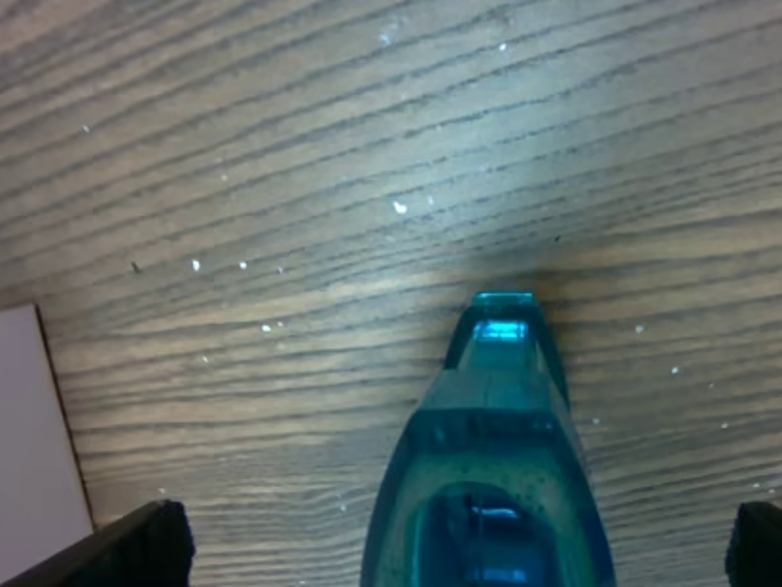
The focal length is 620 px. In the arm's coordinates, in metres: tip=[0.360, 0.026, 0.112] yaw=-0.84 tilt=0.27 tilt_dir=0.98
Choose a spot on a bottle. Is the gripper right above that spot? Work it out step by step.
Bottle: pixel (487, 578)
Going straight down, the gripper lands at: (449, 537)
Offset right in the image: about 0.006 m
Offset up in the image: about 0.002 m
Image right, in the arm's axes = (cos(yaw), sin(yaw)) = (cos(-0.84), sin(-0.84)) = (0.667, -0.745)
Image up, in the arm's axes = (-sin(yaw), cos(yaw)) = (0.745, 0.667)
Move = offset right * image right + offset up * image up = 0.006 * (0.667, -0.745) + 0.002 * (0.745, 0.667) = (0.005, -0.003) m
Goal = tip + move = (0.360, 0.026) + (0.005, -0.003) = (0.365, 0.023) m
Length of the move = sqrt(0.005^2 + (-0.003)^2) = 0.006 m
Lined up (within 0.02 m)? 0.006 < 0.02, so yes
